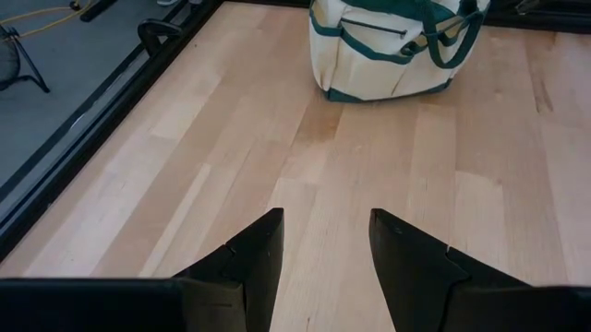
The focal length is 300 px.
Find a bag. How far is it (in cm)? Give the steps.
Pixel: (391, 45)
Endpoints: (311, 51), (470, 51)
Span in the image = 470 - 311 = 159 px
Actual span ≈ 17.4 cm
Depth = focal length × actual span / span in the image = 300 × 17.4 / 159 = 32.8 cm
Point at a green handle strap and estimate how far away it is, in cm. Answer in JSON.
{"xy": [475, 18], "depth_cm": 29.9}
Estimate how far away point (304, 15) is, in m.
0.534
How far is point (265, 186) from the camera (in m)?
0.333
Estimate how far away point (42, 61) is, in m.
2.030
